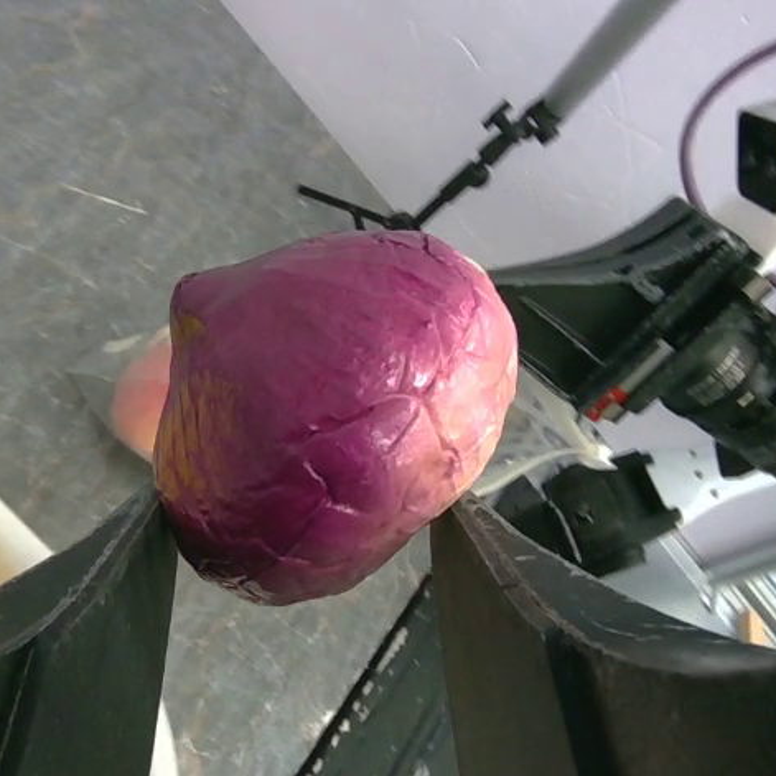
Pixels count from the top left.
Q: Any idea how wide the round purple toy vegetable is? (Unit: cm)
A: 5.7 centimeters.
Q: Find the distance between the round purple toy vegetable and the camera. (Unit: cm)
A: 10.5 centimeters.
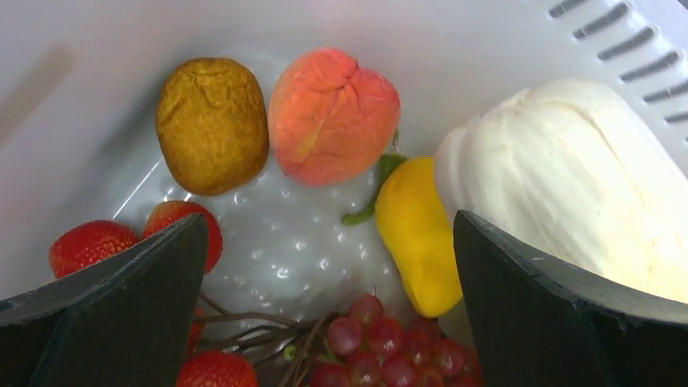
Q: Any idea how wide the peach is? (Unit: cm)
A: 5.9 centimeters.
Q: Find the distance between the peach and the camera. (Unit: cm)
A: 19.4 centimeters.
